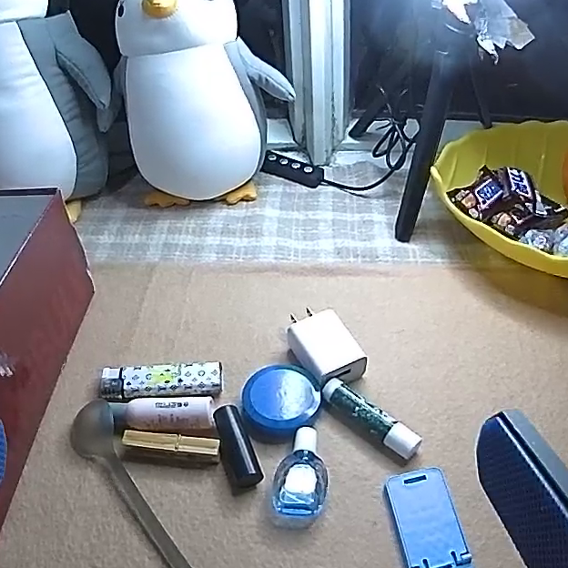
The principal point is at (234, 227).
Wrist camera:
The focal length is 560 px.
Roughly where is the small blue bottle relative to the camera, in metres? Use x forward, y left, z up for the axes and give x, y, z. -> [0.289, -0.033, -0.128]
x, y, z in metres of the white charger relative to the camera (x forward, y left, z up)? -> [0.355, -0.051, -0.059]
